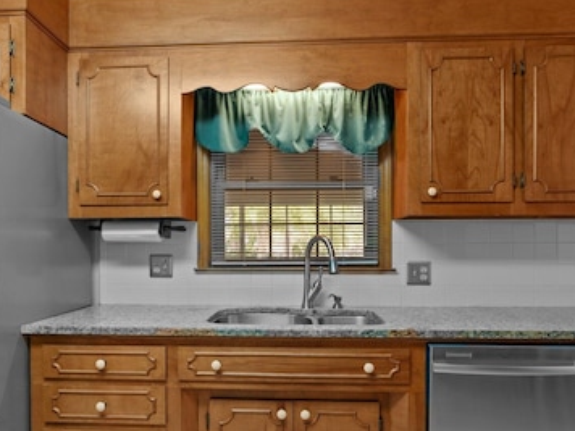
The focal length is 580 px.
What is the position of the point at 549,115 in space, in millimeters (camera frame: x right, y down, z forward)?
(1126, -425, 2531)

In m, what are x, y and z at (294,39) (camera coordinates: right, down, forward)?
(0.03, -0.78, 2.63)

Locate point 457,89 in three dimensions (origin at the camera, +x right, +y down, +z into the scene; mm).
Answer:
(740, -543, 2562)

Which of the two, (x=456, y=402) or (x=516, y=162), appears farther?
(x=516, y=162)

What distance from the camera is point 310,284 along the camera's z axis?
9.42ft

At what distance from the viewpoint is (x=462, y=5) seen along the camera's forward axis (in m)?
2.59

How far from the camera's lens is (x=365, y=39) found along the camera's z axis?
2.62m

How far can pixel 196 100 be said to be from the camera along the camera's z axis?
2902mm

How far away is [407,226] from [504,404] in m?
1.05

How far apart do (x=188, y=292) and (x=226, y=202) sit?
51 centimetres

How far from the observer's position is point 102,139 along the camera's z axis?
8.68ft

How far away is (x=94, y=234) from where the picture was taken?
300cm

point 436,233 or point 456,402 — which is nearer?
point 456,402

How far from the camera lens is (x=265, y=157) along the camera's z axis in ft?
9.82

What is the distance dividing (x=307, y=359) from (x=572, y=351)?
98 centimetres

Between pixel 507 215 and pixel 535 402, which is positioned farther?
pixel 507 215

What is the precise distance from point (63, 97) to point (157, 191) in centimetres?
60

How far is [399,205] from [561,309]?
0.94 metres

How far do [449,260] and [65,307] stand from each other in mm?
1863

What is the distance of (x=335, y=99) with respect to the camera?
286 centimetres

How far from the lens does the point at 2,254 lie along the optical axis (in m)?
2.04
